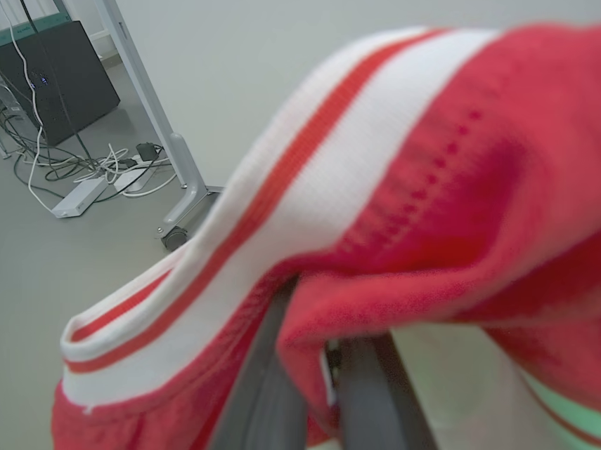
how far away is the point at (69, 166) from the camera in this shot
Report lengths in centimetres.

The depth is 149.4 centimetres.

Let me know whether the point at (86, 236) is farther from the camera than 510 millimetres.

Yes

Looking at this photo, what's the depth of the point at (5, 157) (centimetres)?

Looks like 173.3 centimetres.

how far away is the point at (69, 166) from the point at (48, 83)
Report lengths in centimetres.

About 48.6 centimetres.

